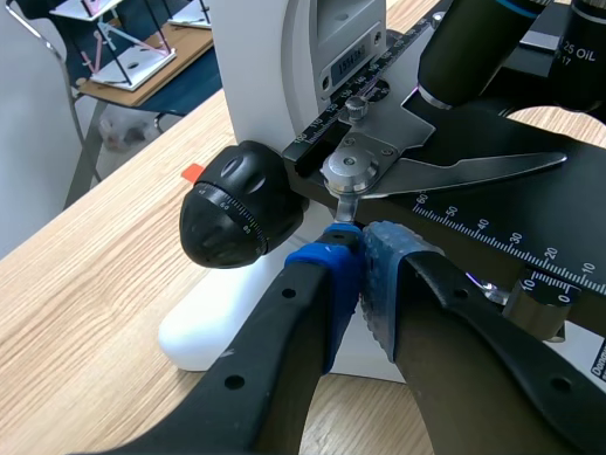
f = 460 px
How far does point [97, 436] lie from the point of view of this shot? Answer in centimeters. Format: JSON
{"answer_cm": 29.5}
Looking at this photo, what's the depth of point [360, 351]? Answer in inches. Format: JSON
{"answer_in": 10.1}
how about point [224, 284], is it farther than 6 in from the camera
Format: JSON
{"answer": true}
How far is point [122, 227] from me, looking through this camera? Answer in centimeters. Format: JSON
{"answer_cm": 41.1}
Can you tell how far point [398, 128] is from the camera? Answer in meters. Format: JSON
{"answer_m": 0.161}
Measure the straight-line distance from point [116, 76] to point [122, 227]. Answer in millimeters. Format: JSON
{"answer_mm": 821}
